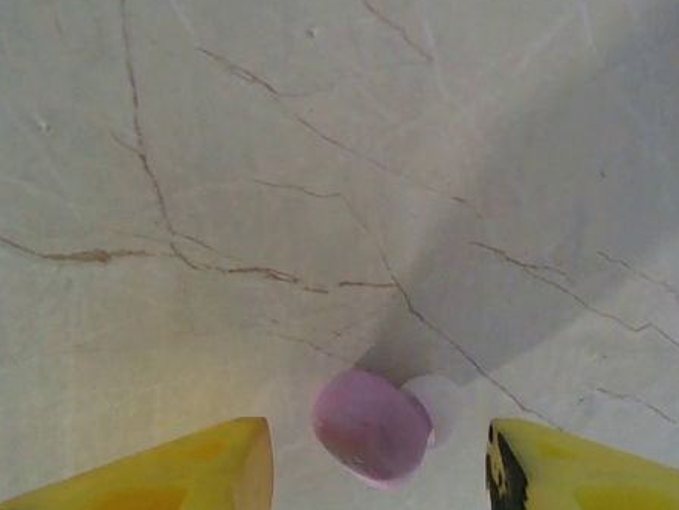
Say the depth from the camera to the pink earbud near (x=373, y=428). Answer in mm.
94 mm.
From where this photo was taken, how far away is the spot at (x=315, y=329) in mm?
98 mm.
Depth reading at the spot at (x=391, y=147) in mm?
89 mm.
